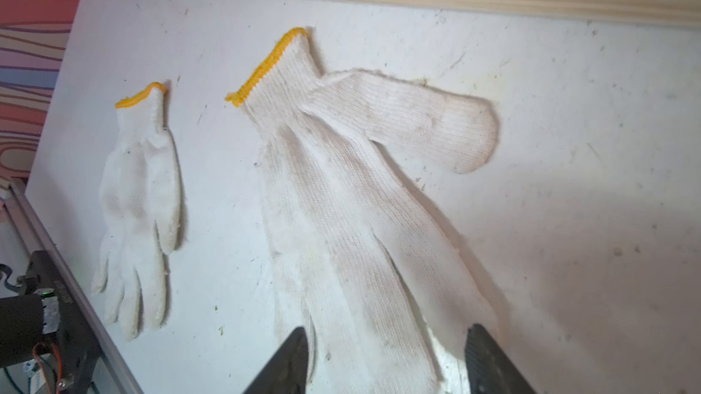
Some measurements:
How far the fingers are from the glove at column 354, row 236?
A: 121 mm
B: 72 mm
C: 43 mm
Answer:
B
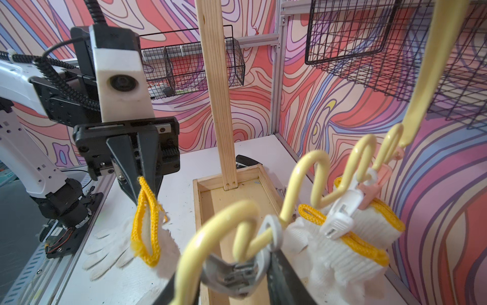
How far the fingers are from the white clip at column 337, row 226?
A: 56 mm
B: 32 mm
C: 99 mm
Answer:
C
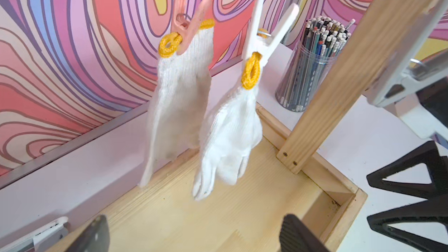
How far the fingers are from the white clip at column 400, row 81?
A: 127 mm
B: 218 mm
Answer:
B
